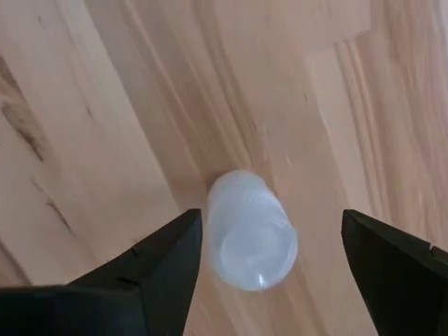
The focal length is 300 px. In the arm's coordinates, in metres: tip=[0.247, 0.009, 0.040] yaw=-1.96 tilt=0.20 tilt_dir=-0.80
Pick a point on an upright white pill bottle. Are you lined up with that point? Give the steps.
Upright white pill bottle: pixel (250, 231)
Going straight down, the gripper lands at: (269, 205)
Offset right in the picture ≈ -0.008 m
Offset up in the picture ≈ -0.009 m
Picture right, in the arm's axes = (cos(yaw), sin(yaw)) = (cos(-1.96), sin(-1.96)) = (-0.379, -0.925)
Picture up, in the arm's axes = (-sin(yaw), cos(yaw)) = (0.925, -0.379)
Move = offset right × picture right + offset up × picture up = -0.008 × (-0.379, -0.925) + (-0.009) × (0.925, -0.379) = (-0.005, 0.011) m
New position = tip + move = (0.247, 0.009) + (-0.005, 0.011) = (0.242, 0.020) m
Distance to move = √((-0.005)² + 0.011²) = 0.012 m
Lined up (within 0.02 m)? 0.012 < 0.02, so yes
